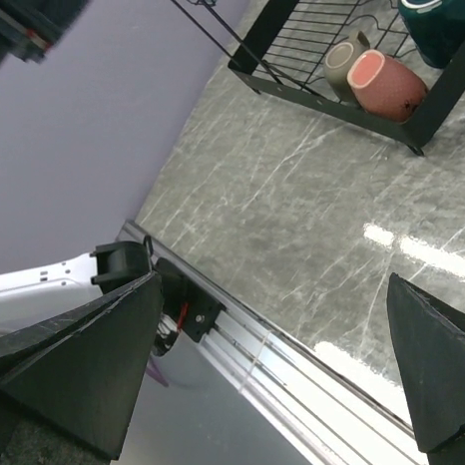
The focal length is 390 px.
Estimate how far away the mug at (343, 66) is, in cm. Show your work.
Physical span ≈ 8.4 cm
Endpoints: (337, 95), (351, 32)
Span in pixels = √((351 − 337)² + (95 − 32)²) = 65 px
Depth = focal length × physical span / span in pixels = 390 × 8.4 / 65 = 50.4 cm
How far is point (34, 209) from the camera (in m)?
0.726
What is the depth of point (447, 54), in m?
0.438
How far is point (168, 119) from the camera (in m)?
0.834
